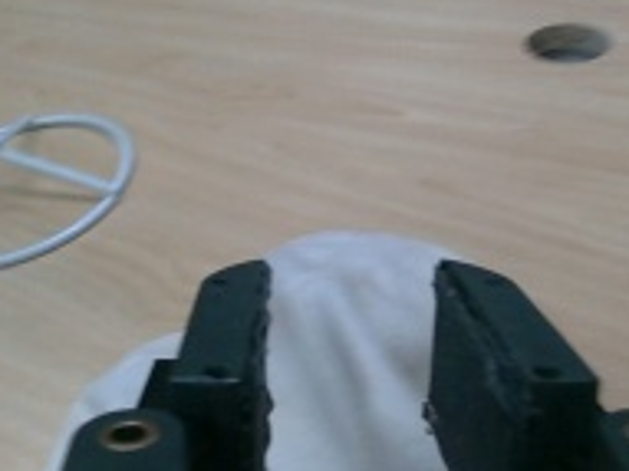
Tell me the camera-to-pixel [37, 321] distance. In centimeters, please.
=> About 32.5 cm
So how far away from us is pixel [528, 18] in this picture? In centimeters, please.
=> About 47.6 cm
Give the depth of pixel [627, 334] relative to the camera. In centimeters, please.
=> About 27.7 cm
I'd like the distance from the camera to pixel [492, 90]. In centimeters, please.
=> About 41.7 cm
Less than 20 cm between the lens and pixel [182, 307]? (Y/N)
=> N
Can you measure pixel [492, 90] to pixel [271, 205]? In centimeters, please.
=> About 15.0 cm
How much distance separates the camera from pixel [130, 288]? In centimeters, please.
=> About 33.3 cm
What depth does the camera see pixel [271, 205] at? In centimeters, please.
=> About 36.6 cm
